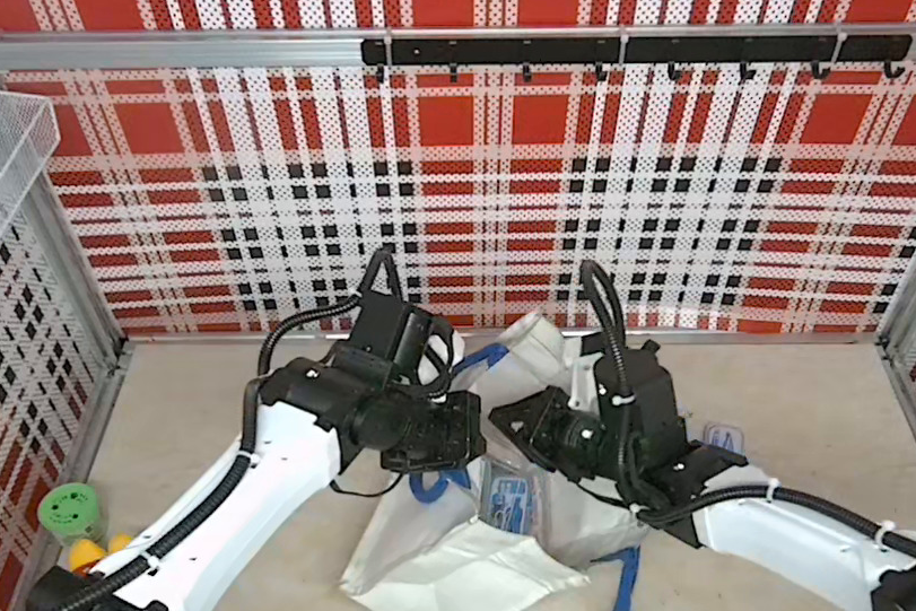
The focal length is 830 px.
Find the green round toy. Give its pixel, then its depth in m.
(70, 509), 0.995 m
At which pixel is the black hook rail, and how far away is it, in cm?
(525, 52), 89.5 cm
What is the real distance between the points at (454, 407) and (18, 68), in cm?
65.8
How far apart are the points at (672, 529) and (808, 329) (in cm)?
71.1
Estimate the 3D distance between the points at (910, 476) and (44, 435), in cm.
114.5
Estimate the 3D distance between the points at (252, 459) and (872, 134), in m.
0.88
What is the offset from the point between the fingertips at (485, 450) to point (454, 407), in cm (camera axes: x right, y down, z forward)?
-2.9, -4.2, -9.3
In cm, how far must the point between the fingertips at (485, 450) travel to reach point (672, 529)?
22.6
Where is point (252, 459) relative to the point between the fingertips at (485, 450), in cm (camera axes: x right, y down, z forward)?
-16.0, -0.5, -29.2
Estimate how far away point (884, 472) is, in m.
1.07
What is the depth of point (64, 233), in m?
1.10
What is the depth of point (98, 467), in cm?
109.5
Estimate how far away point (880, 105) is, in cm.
99.4
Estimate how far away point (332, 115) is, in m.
1.00
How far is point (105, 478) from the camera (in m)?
1.09
